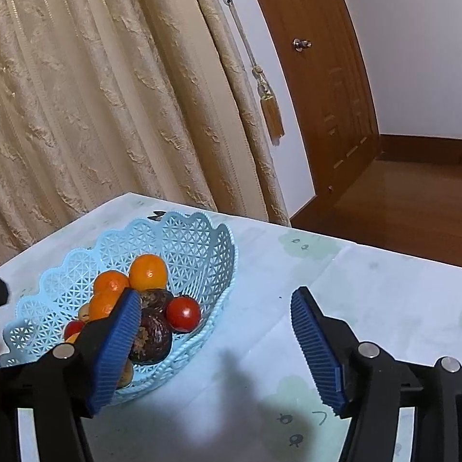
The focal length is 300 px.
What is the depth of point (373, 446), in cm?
3.9
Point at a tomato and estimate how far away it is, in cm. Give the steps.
Position in the image: (184, 312)
Edges: (165, 314), (201, 314)
Size in pixels = 201 − 165 = 36 px
True size ≈ 2.7 cm
Distance from the camera = focal length × true size / size in pixels = 300 × 2.7 / 36 = 22.5 cm
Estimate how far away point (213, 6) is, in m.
0.799
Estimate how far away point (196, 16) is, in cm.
79.5
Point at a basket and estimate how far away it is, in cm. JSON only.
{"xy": [178, 240], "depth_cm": 29.0}
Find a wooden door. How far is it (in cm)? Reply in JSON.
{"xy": [313, 47], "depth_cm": 142.7}
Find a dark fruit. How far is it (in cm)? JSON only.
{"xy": [152, 336], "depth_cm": 19.3}
